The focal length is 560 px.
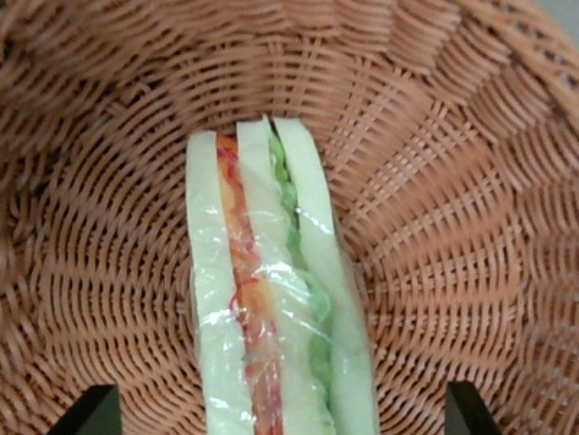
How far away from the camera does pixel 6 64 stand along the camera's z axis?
20.5 cm

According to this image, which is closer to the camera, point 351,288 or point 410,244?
point 351,288

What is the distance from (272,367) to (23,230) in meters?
0.147

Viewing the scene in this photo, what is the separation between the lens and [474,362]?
24.5cm

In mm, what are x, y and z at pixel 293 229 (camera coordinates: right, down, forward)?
(2, 4, 184)

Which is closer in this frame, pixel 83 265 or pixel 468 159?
pixel 468 159

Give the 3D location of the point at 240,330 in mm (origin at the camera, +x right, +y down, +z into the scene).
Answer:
(-14, 34, 171)

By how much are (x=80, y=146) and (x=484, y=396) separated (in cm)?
21.0

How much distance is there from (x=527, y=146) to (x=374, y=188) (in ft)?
0.209

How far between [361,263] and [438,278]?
0.034m

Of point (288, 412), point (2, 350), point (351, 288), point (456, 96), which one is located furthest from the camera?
point (2, 350)

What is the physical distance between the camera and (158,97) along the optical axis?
0.237 m

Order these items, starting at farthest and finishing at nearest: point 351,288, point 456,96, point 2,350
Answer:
point 2,350 → point 456,96 → point 351,288

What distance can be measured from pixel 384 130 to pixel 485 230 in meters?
0.061

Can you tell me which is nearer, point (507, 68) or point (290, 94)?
point (507, 68)

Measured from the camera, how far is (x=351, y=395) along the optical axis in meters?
0.163

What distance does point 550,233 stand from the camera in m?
0.216

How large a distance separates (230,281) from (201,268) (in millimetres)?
11

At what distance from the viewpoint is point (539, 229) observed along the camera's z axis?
0.725ft

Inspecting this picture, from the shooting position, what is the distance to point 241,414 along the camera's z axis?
163 mm

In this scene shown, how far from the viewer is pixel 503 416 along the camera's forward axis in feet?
0.803

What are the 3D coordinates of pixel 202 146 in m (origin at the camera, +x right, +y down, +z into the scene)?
(-0.030, -0.025, 0.203)

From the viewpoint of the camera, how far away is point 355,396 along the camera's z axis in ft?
0.537
